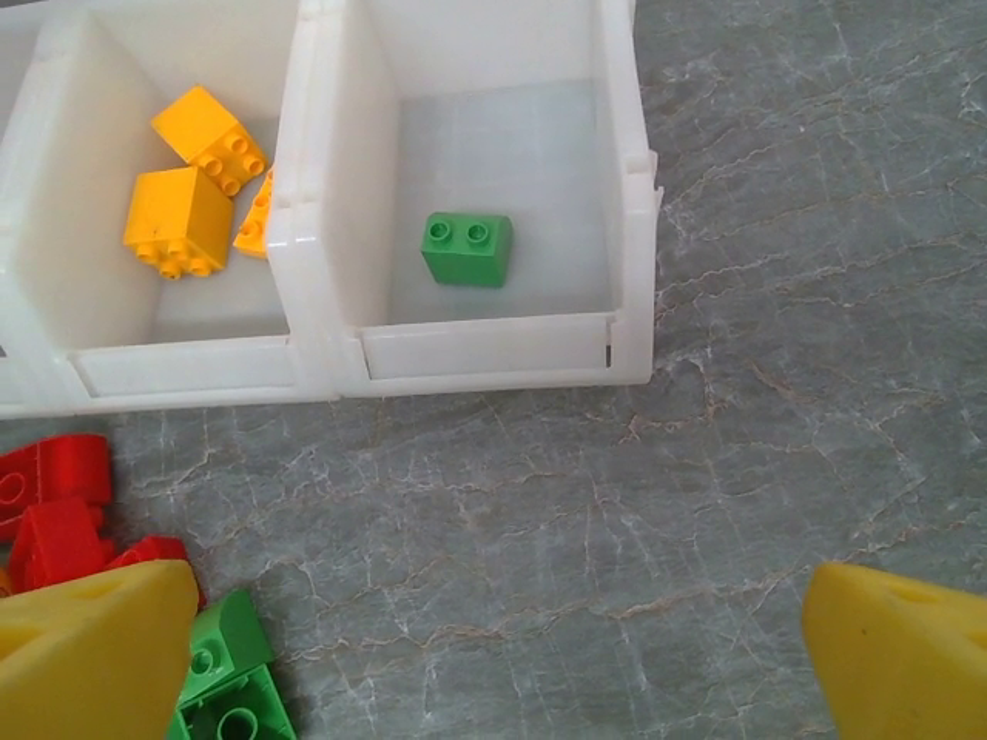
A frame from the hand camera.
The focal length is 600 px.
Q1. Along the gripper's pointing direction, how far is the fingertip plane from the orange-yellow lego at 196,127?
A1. 24.1 centimetres

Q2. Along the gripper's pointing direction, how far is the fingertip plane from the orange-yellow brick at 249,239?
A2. 21.4 centimetres

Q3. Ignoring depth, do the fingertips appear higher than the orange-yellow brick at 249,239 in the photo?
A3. no

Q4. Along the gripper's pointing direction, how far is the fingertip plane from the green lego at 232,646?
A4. 7.9 centimetres

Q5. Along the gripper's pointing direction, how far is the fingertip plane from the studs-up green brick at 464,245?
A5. 17.6 centimetres

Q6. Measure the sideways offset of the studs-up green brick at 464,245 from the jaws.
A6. 1.5 centimetres left

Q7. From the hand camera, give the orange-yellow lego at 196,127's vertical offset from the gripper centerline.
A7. 5.0 centimetres up

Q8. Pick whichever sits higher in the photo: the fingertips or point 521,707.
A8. the fingertips

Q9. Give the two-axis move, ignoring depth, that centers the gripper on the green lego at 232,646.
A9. 9.6 centimetres left, then 11.1 centimetres down

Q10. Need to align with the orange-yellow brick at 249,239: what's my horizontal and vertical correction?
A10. 12.0 centimetres left, then 0.1 centimetres up

